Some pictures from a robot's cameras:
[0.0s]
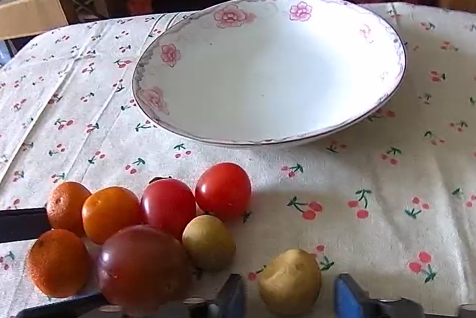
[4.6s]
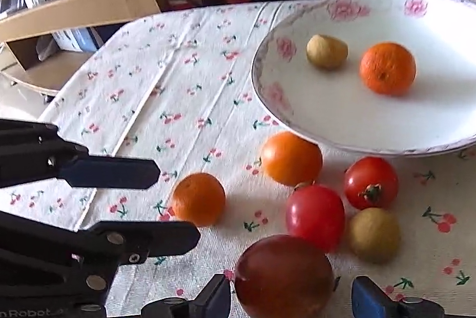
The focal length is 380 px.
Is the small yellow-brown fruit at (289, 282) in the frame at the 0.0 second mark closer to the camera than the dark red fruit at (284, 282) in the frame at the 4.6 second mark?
No

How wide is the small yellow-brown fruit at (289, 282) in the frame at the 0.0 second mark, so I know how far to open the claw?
0.027 metres

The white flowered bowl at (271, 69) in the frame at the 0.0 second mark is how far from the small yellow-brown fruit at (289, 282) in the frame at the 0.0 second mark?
0.174 metres

